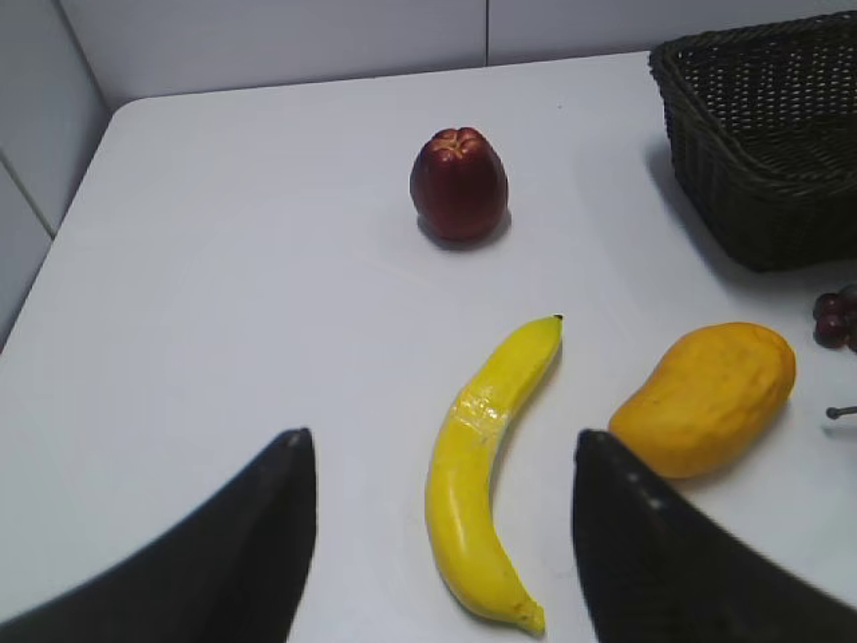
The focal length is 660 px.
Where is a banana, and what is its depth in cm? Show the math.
Pixel: (485, 469)
Edge pixels: (482, 617), (497, 347)
Size in pixels = √((497 − 482)² + (617 − 347)²) = 270 px
True size ≈ 14.9 cm
Depth = focal length × true size ÷ size in pixels = 660 × 14.9 ÷ 270 = 36.4 cm
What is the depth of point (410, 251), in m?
0.497
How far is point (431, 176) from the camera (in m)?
0.465
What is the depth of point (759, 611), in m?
0.067
